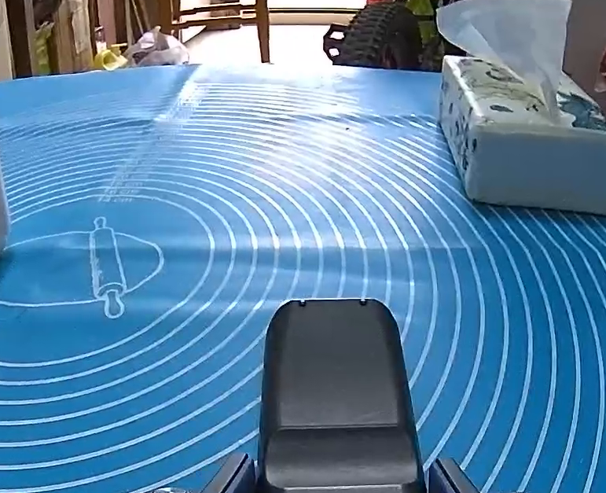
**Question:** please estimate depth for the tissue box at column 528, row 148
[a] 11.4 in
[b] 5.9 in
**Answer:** a

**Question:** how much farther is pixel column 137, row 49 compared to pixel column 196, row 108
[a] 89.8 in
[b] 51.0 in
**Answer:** b

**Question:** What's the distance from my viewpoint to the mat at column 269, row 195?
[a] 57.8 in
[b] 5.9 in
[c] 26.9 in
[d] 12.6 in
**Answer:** d

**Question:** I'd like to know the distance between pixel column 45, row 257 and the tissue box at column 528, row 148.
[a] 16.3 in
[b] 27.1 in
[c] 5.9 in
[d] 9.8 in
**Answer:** d

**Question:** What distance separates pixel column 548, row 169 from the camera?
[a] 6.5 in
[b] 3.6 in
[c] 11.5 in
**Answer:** c

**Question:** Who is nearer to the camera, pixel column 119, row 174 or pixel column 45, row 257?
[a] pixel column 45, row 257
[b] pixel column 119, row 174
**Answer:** a

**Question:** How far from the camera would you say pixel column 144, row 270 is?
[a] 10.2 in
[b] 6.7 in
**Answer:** a

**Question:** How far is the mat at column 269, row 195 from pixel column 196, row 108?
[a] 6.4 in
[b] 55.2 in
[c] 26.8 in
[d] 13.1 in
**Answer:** a

